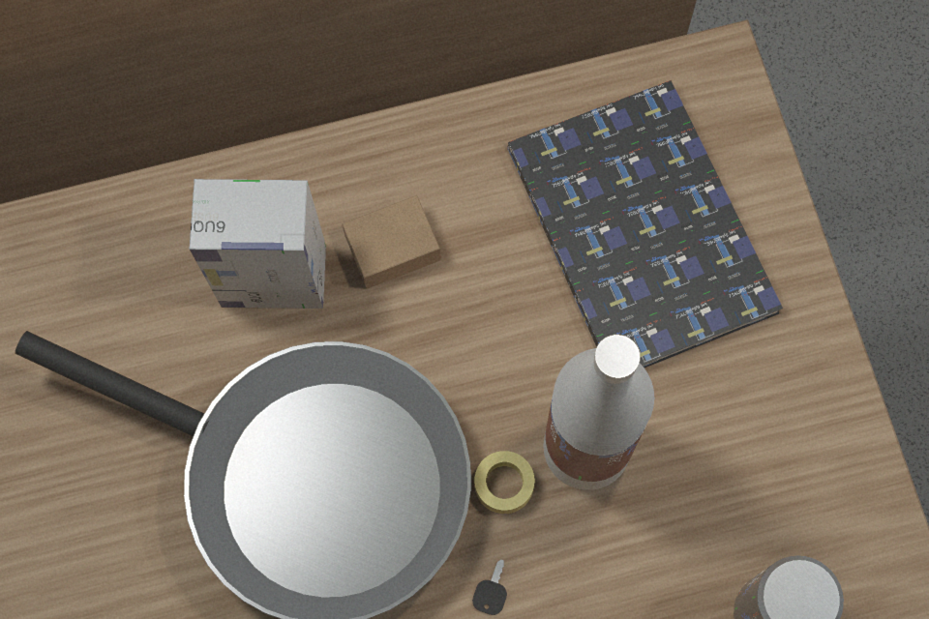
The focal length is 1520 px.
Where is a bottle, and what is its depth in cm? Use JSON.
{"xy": [598, 414], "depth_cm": 110.5}
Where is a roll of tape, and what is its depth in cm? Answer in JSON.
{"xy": [513, 463], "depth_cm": 129.9}
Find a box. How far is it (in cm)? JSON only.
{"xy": [258, 243], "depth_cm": 121.0}
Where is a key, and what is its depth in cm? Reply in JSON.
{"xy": [491, 593], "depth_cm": 128.3}
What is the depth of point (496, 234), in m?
1.380
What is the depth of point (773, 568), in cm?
117.1
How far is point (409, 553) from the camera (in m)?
1.293
